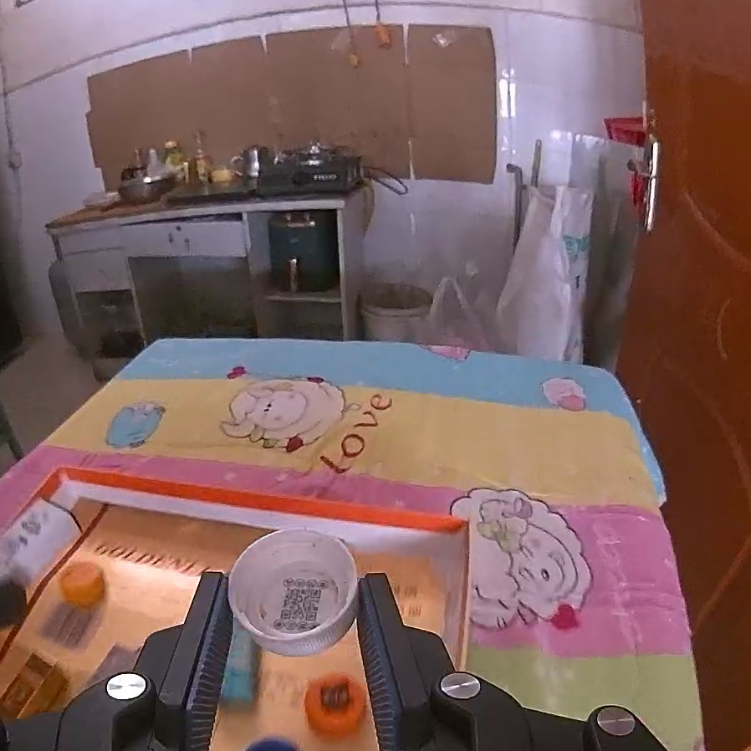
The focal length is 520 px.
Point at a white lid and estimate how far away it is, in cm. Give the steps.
Position in the image: (291, 584)
Endpoints: (292, 529), (292, 655)
Apparent size = 655 − 529 = 126 px
Physical size ≈ 3.1 cm
Distance from the camera = focal length × physical size / apparent size = 520 × 3.1 / 126 = 12.8 cm
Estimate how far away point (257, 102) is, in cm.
176.2
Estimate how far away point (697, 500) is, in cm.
58.8
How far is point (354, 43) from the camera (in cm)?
151.8
